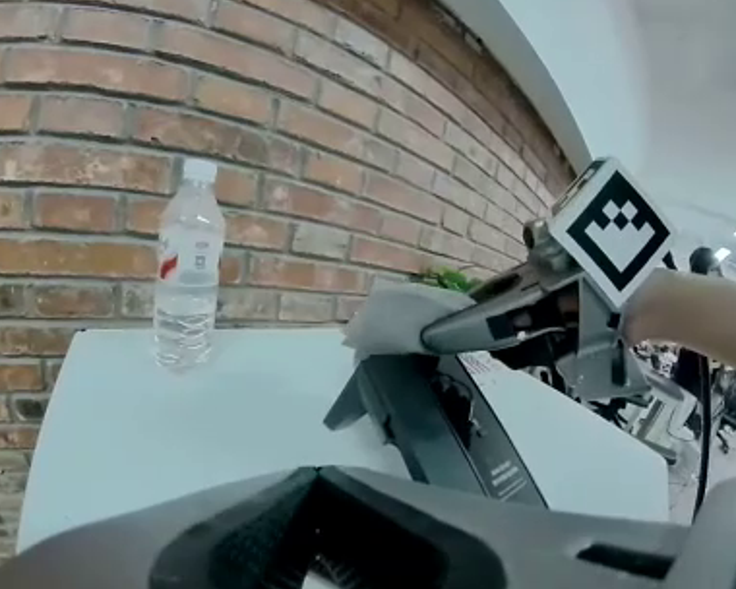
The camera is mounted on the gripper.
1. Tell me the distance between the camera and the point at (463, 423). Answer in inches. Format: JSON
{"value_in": 8.8}
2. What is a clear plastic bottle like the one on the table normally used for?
Holding water or another drink.
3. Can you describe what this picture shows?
A clear plastic bottle stands on a white table by a brick wall, while a gripper with a black-and-white square marker is near a crumpled pale item and a dark object.
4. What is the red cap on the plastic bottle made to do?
The bottle's cap is white, not red.
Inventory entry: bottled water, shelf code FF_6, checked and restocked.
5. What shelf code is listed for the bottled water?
FF_6
